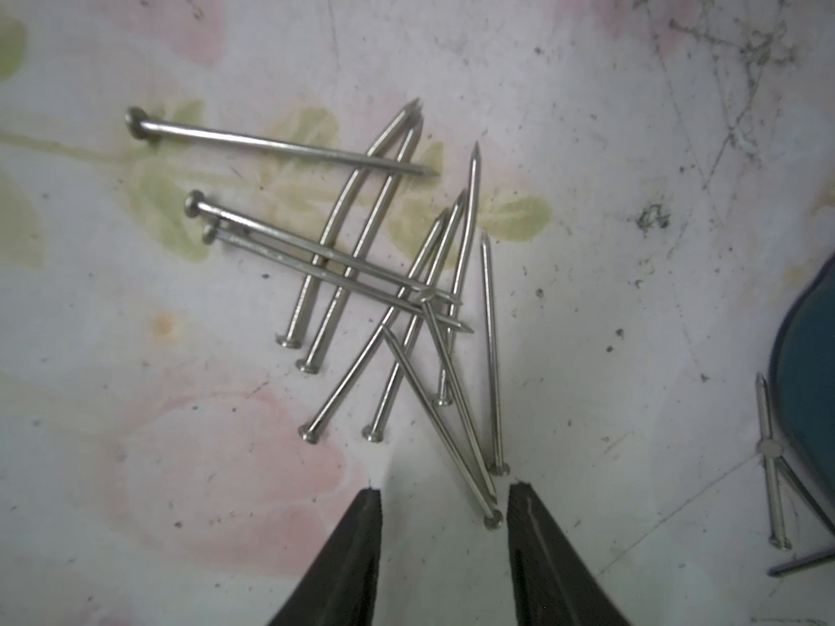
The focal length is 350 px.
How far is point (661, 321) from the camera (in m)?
0.128
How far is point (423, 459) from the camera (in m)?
0.114
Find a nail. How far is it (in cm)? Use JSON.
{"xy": [493, 516], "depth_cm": 12.2}
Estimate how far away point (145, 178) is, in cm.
8.9
